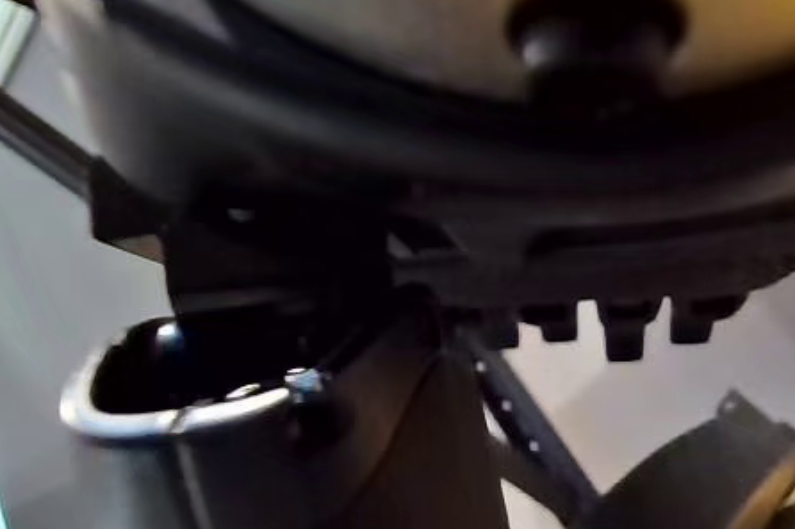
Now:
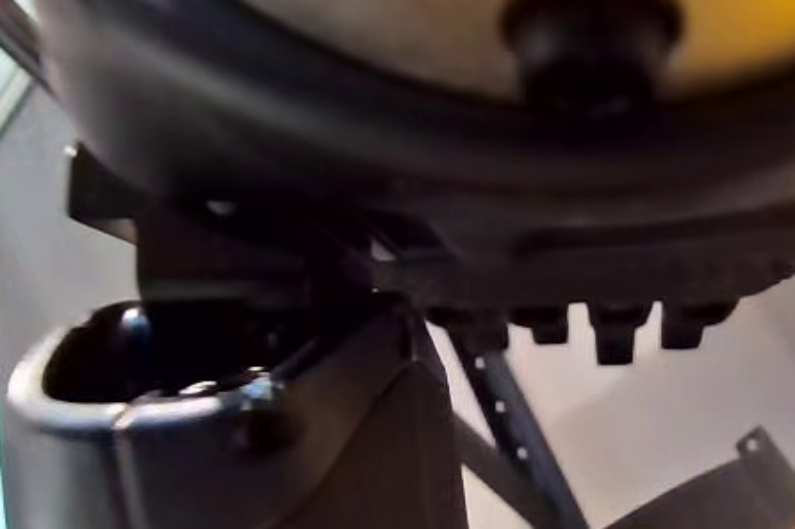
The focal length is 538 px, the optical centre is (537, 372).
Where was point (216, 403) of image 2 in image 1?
moved
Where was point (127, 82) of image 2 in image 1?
on the gripper
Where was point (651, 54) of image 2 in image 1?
on the gripper
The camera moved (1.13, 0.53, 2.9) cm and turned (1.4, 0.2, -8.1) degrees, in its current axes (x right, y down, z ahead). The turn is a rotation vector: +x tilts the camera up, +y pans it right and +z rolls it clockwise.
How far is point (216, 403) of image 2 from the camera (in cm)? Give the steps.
In image 1: it moved, so can't triangulate
Estimated depth ≈ 5.1 cm
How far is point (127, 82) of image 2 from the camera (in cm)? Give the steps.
In image 1: it moves with the camera, so can't triangulate
Estimated depth ≈ 4.6 cm
